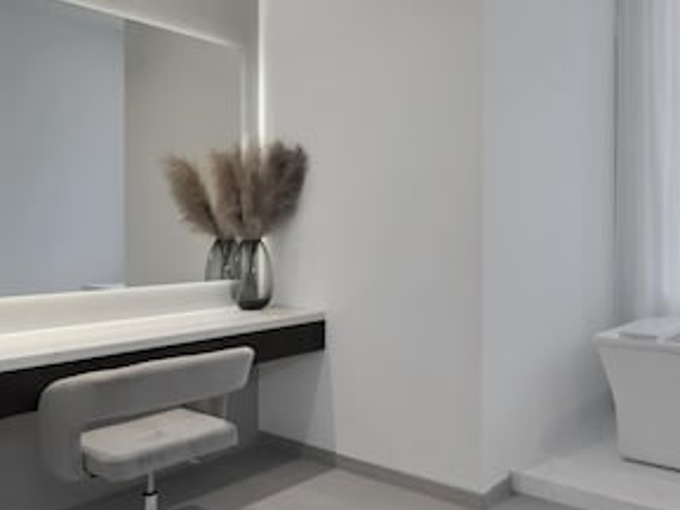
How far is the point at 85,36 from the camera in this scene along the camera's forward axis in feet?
9.90

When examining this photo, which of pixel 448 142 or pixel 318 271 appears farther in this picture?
pixel 318 271

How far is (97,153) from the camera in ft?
10.2

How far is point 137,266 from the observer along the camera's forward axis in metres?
3.22

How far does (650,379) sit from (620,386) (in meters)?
0.15

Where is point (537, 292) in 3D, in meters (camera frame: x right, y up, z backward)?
(0.95, -0.18, -3.00)

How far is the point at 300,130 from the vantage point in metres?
3.37

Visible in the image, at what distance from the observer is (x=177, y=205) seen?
3.32 m

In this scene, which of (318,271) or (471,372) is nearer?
(471,372)

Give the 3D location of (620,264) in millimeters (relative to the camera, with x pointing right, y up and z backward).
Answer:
(1685, -56, -3702)

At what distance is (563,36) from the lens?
3.16 m

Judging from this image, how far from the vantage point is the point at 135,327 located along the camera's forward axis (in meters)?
2.92

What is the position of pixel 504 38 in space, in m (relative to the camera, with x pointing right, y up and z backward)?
(0.72, 0.94, -2.73)

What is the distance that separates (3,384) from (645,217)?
3.14 m

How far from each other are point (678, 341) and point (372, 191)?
1.66 m

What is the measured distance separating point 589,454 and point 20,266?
8.57ft

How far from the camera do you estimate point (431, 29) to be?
9.05ft

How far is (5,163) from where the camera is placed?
287 cm

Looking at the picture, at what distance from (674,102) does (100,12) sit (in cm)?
293

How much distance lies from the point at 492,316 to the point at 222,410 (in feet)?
4.18
